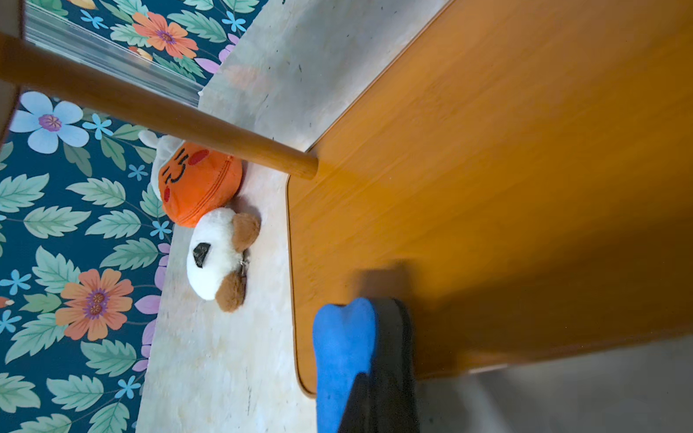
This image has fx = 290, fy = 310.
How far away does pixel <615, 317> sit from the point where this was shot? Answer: 70 millimeters
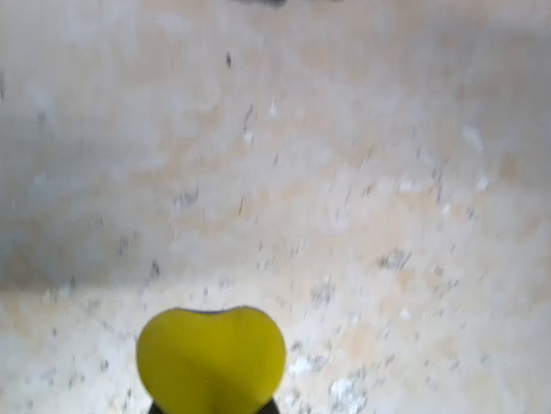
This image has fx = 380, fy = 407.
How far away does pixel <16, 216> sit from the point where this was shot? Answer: 183 millimeters
